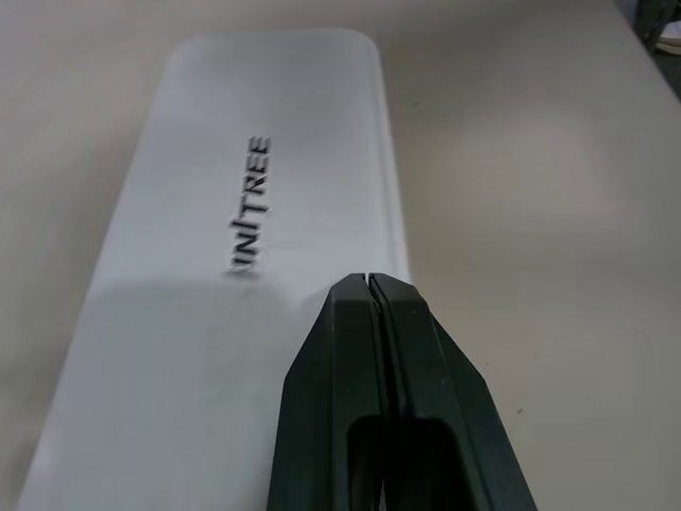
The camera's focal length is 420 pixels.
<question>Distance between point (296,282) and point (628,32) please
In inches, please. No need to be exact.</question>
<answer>My estimate is 9 in.</answer>
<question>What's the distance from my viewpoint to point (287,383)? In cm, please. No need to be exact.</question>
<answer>It's about 7 cm away.</answer>
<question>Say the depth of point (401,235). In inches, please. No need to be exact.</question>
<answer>Maybe 4 in.</answer>
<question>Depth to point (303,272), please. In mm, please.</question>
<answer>I'd estimate 105 mm.</answer>
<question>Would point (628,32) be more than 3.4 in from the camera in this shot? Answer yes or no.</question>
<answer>Yes</answer>
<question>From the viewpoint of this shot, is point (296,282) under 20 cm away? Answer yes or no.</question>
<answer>Yes</answer>
